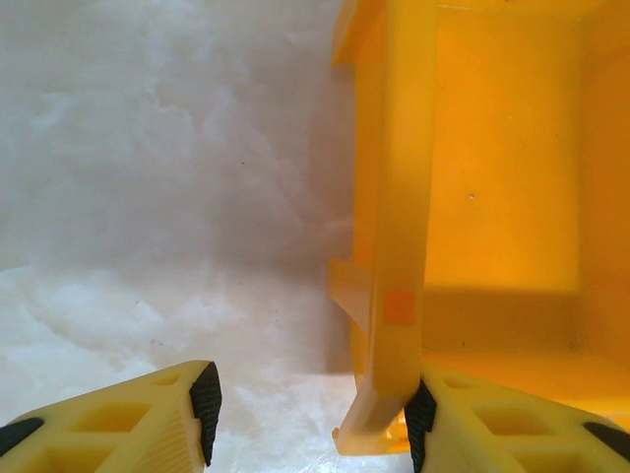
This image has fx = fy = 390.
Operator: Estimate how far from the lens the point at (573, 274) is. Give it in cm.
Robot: 16.6
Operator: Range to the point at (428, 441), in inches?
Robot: 3.1
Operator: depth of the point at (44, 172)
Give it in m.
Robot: 0.144
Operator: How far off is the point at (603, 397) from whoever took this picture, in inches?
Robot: 4.9
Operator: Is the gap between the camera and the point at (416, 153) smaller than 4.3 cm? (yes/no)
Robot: no
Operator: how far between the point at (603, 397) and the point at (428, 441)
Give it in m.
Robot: 0.087
